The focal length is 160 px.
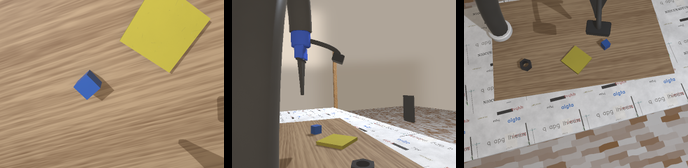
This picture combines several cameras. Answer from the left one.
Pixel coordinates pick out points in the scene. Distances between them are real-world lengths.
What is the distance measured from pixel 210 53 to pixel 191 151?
0.552ft

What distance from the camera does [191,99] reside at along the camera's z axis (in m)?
0.24

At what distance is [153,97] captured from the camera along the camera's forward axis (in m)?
0.24

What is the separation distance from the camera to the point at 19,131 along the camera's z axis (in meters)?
0.27

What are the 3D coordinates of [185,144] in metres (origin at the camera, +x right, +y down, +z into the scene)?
(0.125, 0.104, 0.272)

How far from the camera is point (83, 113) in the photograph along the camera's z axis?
25.5 centimetres

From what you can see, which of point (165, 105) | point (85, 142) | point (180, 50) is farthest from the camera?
point (85, 142)

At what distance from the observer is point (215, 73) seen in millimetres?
229

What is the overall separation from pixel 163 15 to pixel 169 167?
0.26 m

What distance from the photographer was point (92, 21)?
209mm

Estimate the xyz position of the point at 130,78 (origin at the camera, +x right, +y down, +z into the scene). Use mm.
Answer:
(27, -9, 234)

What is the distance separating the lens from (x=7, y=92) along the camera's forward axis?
24.6cm

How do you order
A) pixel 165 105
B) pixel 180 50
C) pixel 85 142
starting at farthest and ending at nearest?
pixel 85 142
pixel 165 105
pixel 180 50

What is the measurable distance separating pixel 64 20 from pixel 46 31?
29 mm

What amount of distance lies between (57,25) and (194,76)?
0.671ft

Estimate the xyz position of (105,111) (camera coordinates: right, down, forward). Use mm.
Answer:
(-11, 44, 254)

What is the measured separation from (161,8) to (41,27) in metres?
0.16

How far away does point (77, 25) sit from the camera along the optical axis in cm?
21.1

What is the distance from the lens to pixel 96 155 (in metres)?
0.28

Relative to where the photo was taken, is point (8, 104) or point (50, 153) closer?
point (8, 104)

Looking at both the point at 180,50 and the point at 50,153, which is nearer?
the point at 180,50

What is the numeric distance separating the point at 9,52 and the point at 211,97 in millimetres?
303

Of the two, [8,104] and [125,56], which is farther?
[8,104]
